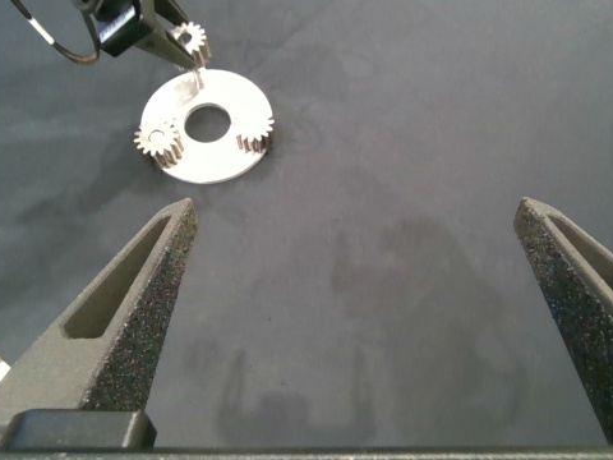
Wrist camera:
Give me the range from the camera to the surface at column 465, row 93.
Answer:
I'd estimate 47.5 cm.
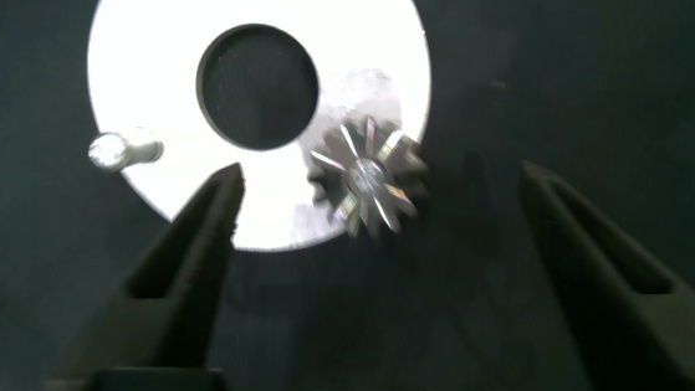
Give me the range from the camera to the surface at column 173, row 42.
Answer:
I'd estimate 16.0 cm.
